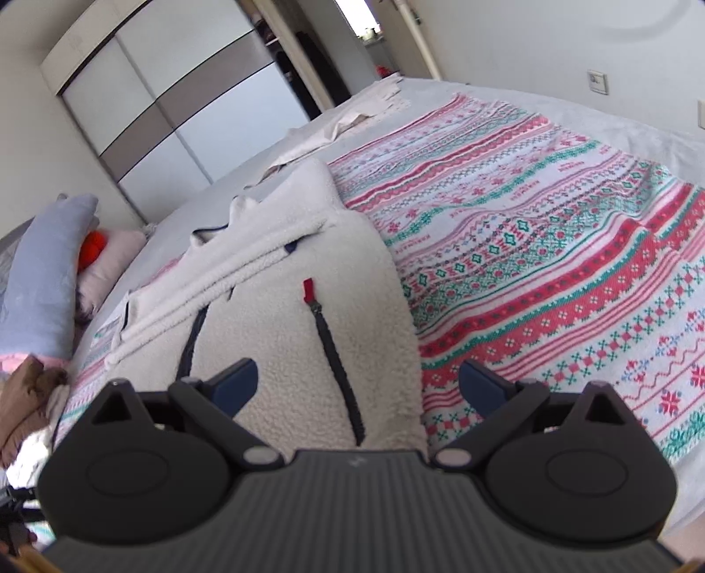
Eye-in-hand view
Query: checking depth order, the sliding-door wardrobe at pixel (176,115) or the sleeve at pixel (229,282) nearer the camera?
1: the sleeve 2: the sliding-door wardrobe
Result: 1
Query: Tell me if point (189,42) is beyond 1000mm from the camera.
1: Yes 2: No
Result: 1
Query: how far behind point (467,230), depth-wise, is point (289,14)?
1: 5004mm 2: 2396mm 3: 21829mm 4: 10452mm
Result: 2
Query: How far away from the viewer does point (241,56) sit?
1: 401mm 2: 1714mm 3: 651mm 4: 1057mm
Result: 2
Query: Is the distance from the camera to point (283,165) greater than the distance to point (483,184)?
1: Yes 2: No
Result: 1
